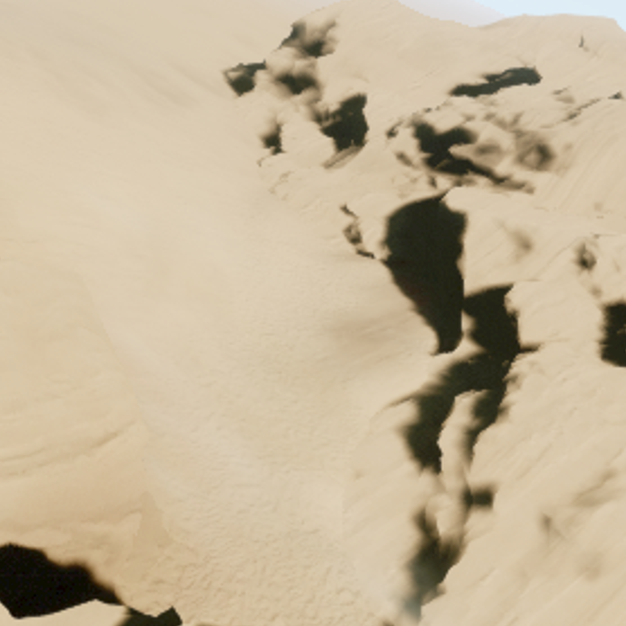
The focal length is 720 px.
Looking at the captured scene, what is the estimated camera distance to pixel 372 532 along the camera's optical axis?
30280 mm

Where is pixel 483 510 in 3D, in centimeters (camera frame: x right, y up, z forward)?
(593, -695, 3009)

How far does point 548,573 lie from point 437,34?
5912cm

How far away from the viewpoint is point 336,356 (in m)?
38.6

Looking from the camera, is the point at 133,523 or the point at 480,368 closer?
the point at 133,523

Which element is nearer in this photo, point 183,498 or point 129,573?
point 129,573

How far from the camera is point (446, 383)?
37.9 m

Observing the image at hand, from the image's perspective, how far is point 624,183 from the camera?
4932cm

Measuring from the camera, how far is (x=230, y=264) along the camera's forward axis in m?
41.8

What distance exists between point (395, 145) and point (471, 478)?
33271mm

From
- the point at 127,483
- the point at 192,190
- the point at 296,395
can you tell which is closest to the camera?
the point at 127,483

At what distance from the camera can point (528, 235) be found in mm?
44339

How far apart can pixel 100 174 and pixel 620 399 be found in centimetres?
2666

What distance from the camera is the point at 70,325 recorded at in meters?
23.3

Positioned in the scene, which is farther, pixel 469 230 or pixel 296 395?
pixel 469 230

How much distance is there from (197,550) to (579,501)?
13.8 meters

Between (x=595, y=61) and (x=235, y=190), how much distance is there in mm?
31279

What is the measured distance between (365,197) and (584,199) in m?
14.1

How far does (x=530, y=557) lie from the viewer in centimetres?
2816

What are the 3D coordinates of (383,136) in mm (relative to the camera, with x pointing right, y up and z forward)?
(5592, 14615, 59177)

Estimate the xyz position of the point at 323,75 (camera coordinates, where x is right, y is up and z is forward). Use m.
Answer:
(0.98, 23.64, 69.88)

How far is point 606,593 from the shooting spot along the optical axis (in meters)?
26.6

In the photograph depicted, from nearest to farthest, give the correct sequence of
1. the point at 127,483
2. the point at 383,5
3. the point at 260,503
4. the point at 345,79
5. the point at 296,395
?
the point at 127,483, the point at 260,503, the point at 296,395, the point at 345,79, the point at 383,5
